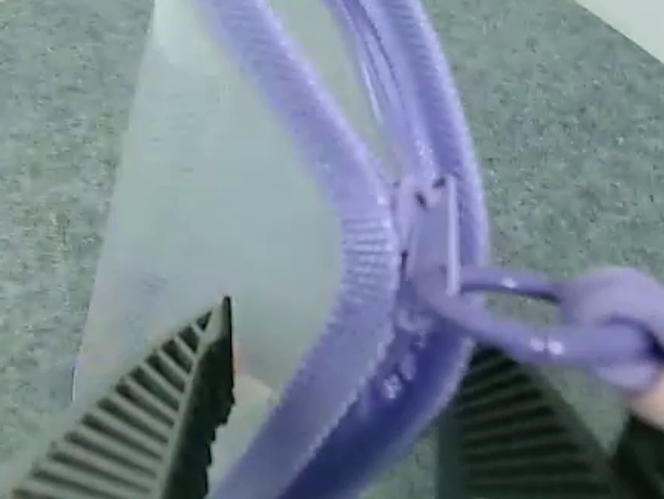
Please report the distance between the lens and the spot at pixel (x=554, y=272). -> approximately 40.5 cm
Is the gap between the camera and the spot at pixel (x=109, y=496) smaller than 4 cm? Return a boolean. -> false
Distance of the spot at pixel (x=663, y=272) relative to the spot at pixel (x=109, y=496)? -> approximately 41.5 cm
